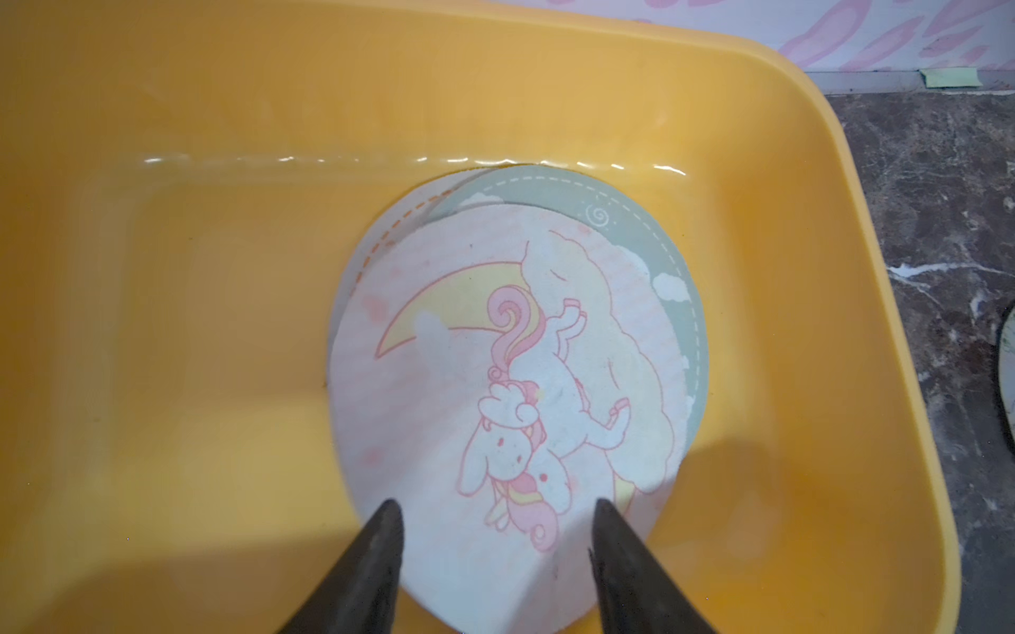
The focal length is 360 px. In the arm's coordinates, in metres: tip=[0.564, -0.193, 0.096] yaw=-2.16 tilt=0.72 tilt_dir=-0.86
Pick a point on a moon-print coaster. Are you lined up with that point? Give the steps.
Moon-print coaster: at (509, 388)
Spot straight below the gripper: (462, 469)
Error right in the image ≈ 0.020 m
Error up in the image ≈ 0.034 m
Image right, in the arm's axes = (cos(yaw), sin(yaw)) = (cos(-2.16), sin(-2.16)) = (-0.556, -0.831)
Image up, in the arm's axes = (-sin(yaw), cos(yaw)) = (0.831, -0.556)
Move = error right · image right + error up · image up = 0.020 · (-0.556, -0.831) + 0.034 · (0.831, -0.556) = (0.017, -0.036) m
Goal = tip + move = (0.564, -0.193) + (0.017, -0.036) = (0.581, -0.229) m
Length of the move = √(0.017² + (-0.036)²) = 0.040 m
Lined up (within 0.02 m)? 0.040 ≥ 0.02, so no
